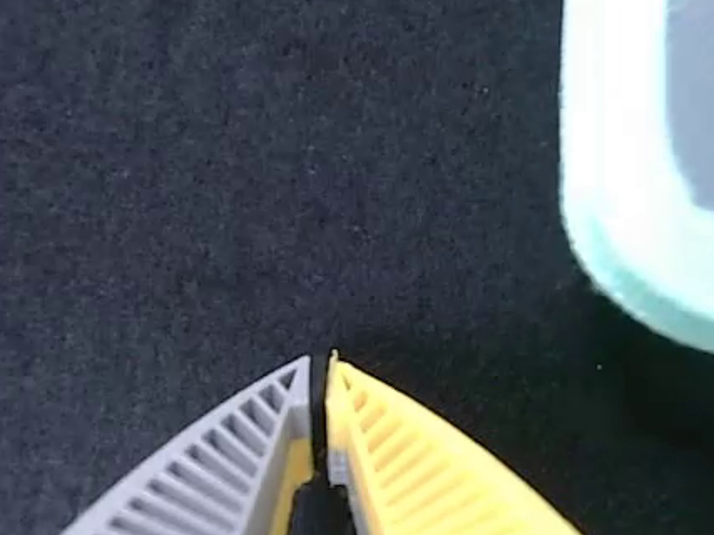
Prompt: please estimate depth for the spot at pixel <10, 124>
Answer in centimeters. Digits only.
Response: 17.6

Prompt: Give me the direct distance from the spot at pixel <66, 198> to the spot at pixel <56, 502>. Answer in centimeters. Digits only.
Response: 6.6

Prompt: Quick one: depth of the spot at pixel <661, 505>, in centimeters? Digits only.
Response: 15.4

Prompt: Could you tell me how far apart the spot at pixel <10, 124> and the spot at pixel <698, 173> really are, in centimeters? Digits only.
Response: 15.3

Prompt: Tell me how far it is between the spot at pixel <119, 278> and the spot at pixel <661, 505>. Answer in centimeters. Digits only.
Response: 12.5

Prompt: Where along the depth axis is the spot at pixel <698, 173>, counting from the camera, in centimeters? Digits only.
Response: 15.8

